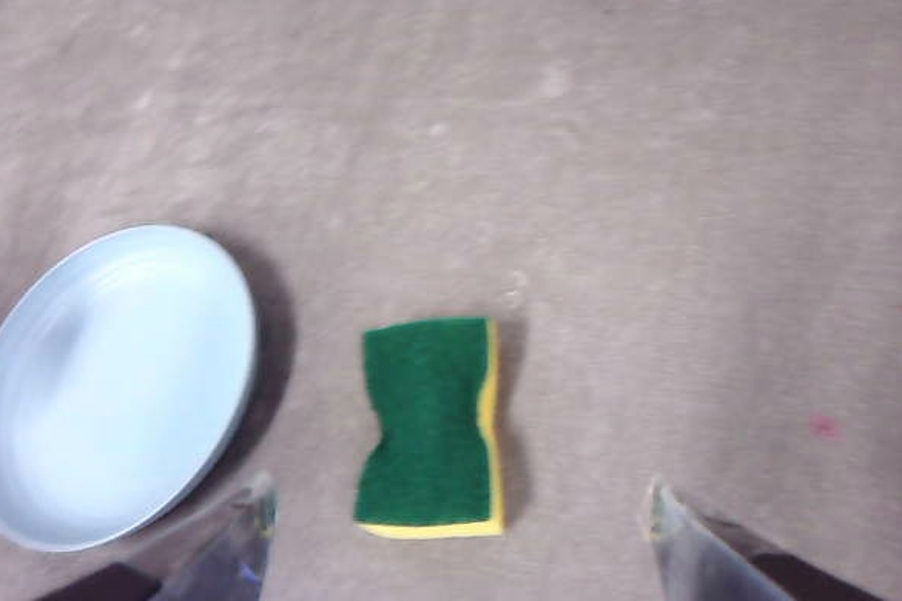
- from the fingertips, is the sponge at 429,426 under 40 cm away
- Yes.
- If I wanted my jaws lined up with the plate at 110,382, how far would I slide sideways? Answer in a sentence.
- With respect to the gripper tips, the lateral displacement of the plate at 110,382 is 21.5 cm left.
- Advance the TCP 10 cm along its approach direction: would it remain short of the plate at 110,382?
- Yes.
